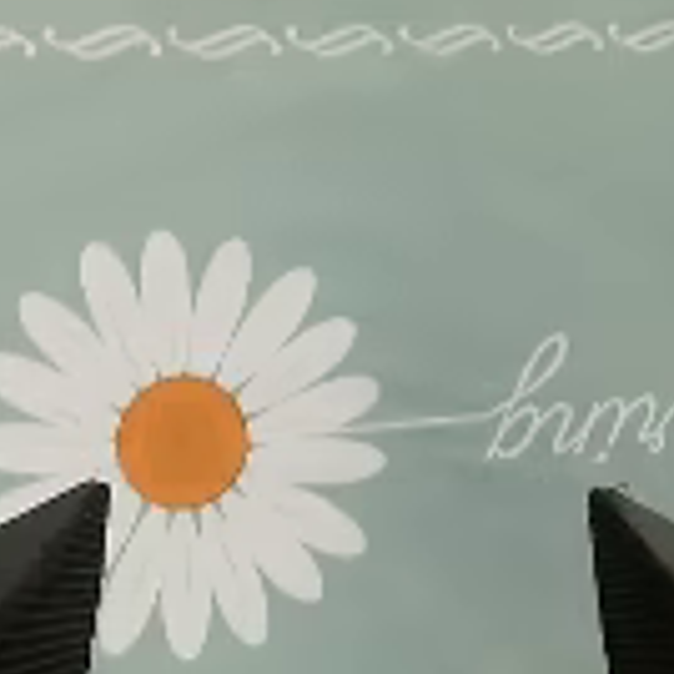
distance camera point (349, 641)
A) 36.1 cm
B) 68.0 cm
A)

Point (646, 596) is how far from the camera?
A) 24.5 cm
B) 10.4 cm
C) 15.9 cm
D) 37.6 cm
B)

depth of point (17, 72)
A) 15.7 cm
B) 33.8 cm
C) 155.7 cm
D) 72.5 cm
B)

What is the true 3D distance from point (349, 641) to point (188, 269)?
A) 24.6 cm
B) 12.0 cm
B)

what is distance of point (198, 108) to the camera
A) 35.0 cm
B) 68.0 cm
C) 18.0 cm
A)

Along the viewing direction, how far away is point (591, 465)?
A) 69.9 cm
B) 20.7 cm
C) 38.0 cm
C)

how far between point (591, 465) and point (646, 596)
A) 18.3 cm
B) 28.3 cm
B)

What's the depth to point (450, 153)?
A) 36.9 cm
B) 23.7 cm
A)

